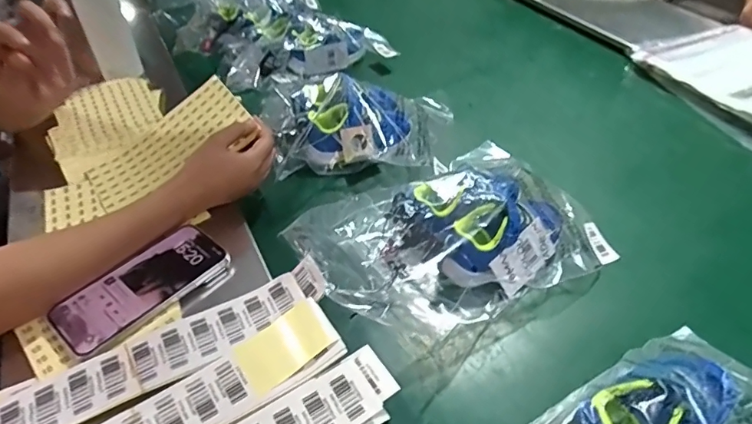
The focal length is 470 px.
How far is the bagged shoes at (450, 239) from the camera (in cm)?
51.1
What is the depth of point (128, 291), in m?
0.46
